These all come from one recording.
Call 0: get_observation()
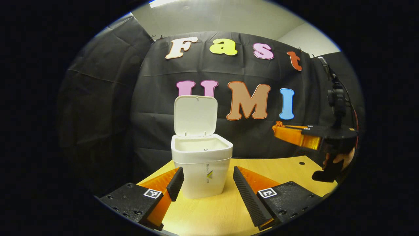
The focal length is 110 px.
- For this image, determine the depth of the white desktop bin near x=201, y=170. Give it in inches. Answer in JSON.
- {"estimate_in": 11}
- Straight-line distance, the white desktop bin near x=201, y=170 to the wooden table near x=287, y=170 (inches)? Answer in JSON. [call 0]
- {"estimate_in": 22}
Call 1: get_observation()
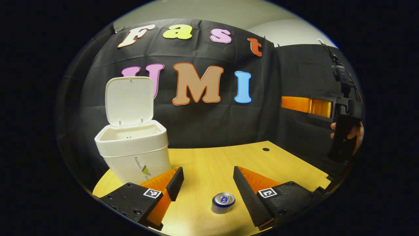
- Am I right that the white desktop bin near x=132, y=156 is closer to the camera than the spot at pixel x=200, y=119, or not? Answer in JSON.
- {"estimate": true}
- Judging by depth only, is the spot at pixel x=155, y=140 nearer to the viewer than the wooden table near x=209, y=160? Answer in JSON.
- {"estimate": true}
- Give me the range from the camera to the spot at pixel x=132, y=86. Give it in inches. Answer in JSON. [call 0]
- {"estimate_in": 27}
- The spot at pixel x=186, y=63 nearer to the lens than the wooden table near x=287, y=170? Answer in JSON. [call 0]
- {"estimate": false}
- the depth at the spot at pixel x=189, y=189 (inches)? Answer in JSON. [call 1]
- {"estimate_in": 12}
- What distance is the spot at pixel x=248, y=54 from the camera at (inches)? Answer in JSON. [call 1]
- {"estimate_in": 24}
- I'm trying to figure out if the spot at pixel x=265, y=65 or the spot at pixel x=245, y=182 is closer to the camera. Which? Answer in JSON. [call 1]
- {"estimate": "spot at pixel x=245, y=182"}
